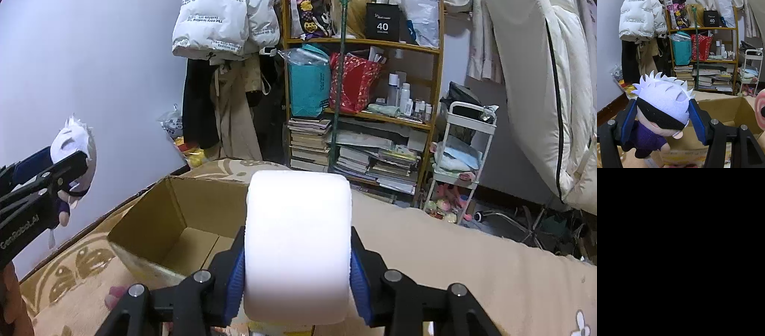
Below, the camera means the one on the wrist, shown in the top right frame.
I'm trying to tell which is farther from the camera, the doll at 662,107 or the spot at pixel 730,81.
Farther: the spot at pixel 730,81
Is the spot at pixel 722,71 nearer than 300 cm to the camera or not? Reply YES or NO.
YES
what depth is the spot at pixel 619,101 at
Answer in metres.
I'd say 1.131 m.
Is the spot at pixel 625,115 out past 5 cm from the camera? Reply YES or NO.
YES
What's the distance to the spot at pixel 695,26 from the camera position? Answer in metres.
It's 0.895 m away.
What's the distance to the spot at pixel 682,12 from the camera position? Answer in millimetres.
Approximately 867 mm.
